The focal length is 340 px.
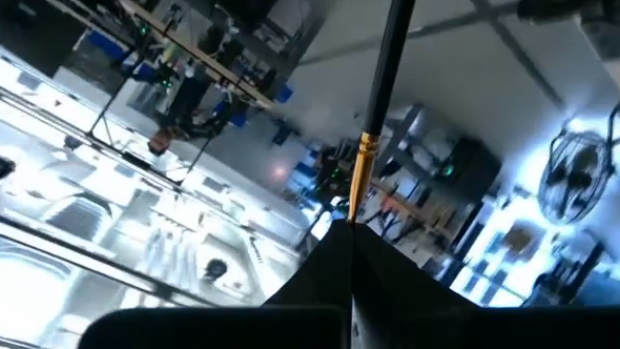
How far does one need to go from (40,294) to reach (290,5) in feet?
9.051

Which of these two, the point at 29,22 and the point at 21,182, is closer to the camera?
the point at 29,22

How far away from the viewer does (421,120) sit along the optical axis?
332.1 centimetres

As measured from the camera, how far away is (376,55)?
2795mm

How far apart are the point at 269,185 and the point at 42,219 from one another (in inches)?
115.02

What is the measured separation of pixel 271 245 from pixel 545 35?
4761 mm

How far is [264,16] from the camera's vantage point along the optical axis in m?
2.360

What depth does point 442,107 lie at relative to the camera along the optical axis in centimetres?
295.1

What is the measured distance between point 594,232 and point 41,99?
20.328 feet

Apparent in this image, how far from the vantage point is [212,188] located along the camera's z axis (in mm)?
5254

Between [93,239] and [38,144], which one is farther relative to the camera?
[38,144]

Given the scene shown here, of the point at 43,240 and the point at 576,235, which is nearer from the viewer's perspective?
the point at 43,240

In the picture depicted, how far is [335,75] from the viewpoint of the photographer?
3.736 m

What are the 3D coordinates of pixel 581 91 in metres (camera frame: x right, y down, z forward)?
(1.436, -0.436, 1.749)

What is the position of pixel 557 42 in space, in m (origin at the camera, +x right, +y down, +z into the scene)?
(1.162, -0.620, 1.559)

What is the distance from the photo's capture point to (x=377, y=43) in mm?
2593

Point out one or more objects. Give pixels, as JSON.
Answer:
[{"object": "gold ferrule", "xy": [353, 199]}, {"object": "thin dark-handled brush", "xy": [384, 79]}]

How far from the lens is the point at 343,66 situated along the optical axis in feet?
11.272
